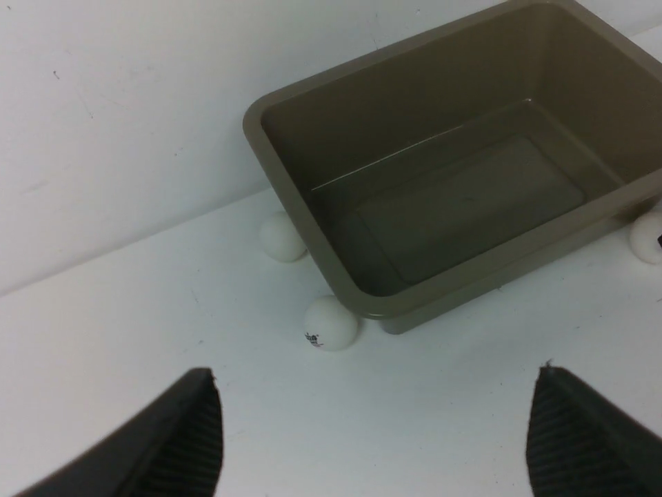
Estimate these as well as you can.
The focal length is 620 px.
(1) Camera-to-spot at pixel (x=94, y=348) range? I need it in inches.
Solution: 19.2 inches.
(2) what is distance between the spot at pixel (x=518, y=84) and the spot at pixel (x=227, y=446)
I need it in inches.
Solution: 16.1 inches.
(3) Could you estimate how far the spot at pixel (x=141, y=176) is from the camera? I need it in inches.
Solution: 20.1 inches.
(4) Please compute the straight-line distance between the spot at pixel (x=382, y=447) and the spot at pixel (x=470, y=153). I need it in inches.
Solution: 11.0 inches.
